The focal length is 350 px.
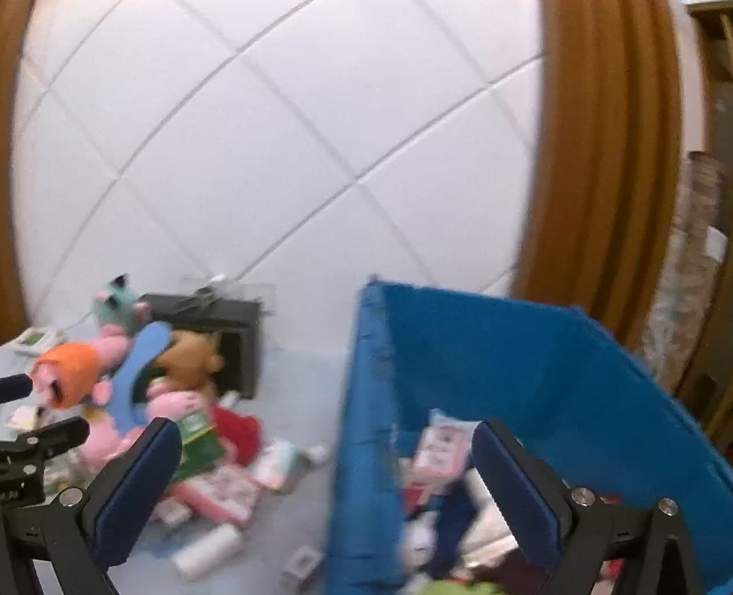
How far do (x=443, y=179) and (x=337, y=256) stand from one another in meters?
0.309

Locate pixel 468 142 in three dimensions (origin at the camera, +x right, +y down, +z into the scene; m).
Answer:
(0.243, -0.361, 0.743)

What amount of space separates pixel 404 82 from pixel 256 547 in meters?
0.916

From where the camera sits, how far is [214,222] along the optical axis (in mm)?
740

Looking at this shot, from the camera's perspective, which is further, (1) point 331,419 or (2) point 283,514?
(1) point 331,419

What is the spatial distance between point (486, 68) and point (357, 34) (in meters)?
0.313

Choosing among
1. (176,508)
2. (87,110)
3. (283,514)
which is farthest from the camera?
(87,110)

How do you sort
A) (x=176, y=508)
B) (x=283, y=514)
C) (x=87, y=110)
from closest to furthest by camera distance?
(x=176, y=508) < (x=283, y=514) < (x=87, y=110)

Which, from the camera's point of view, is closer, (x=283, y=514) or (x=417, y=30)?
(x=283, y=514)

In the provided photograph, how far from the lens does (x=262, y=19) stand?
57.4 centimetres

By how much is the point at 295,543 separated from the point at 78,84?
1.083m

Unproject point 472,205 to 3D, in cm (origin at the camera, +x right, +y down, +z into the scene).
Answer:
(26.0, -22.3, 80.7)

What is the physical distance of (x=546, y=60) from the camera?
62.0cm

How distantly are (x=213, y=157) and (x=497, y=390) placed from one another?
0.758 m

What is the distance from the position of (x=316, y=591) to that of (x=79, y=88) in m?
1.136

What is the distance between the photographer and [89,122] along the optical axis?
57.6 cm

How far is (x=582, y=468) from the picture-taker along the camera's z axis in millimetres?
430

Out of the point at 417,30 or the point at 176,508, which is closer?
the point at 176,508

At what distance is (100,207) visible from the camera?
2.186ft

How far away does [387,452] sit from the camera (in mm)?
225

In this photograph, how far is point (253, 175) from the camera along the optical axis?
71.6cm

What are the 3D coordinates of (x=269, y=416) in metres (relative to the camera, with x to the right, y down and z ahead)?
(-0.192, 0.239, 0.662)

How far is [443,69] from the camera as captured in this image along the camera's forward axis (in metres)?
0.678
